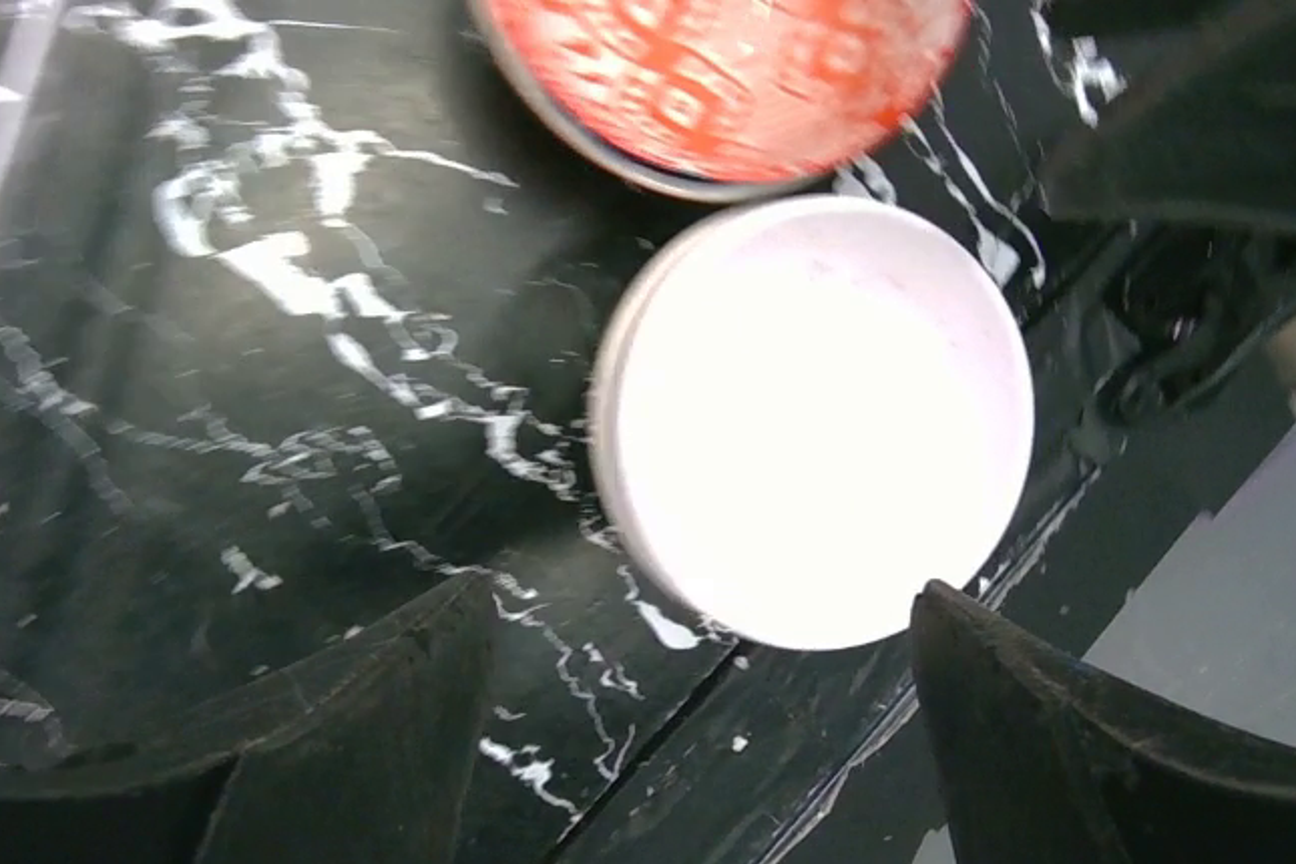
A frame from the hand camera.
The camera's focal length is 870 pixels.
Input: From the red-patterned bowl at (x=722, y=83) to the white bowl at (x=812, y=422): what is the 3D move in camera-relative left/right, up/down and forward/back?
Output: Right: 2.2 centimetres / down: 9.8 centimetres / back: 3.1 centimetres.
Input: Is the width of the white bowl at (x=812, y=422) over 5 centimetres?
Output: Yes.
